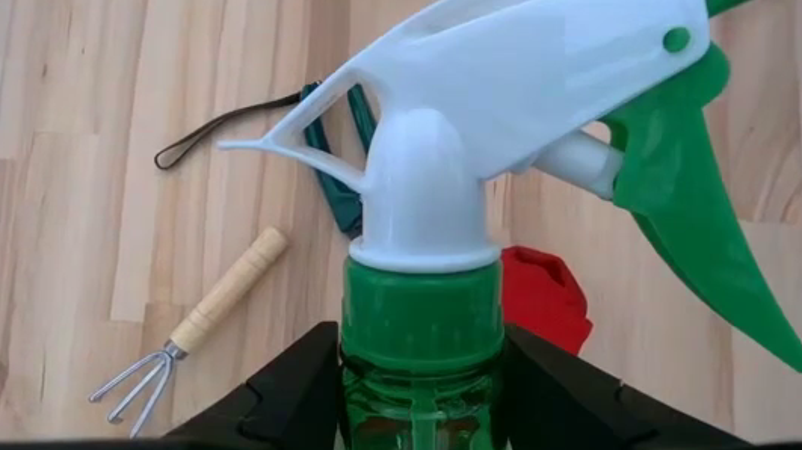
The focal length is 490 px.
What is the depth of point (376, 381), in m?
0.09
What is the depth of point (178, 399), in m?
0.31
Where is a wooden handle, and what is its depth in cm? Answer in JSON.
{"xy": [192, 332], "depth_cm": 29.2}
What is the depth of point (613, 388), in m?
0.07
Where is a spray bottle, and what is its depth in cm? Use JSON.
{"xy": [577, 55], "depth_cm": 7.2}
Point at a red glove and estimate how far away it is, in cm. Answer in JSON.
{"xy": [544, 299], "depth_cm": 25.3}
